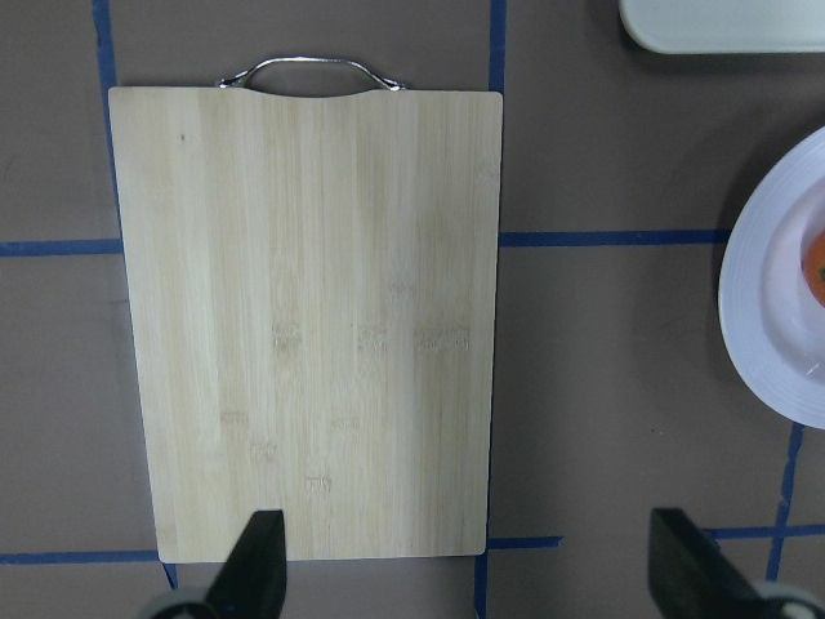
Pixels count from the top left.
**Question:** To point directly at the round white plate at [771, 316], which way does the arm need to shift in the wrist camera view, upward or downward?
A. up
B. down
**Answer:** A.

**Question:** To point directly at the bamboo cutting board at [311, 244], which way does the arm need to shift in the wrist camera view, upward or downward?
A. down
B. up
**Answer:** B.

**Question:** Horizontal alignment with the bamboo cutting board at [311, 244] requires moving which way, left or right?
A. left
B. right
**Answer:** A.

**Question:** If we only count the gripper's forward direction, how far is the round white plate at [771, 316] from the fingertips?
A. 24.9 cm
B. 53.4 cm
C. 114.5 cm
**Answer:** A.

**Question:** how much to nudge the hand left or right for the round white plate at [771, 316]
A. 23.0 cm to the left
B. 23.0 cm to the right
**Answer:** B.

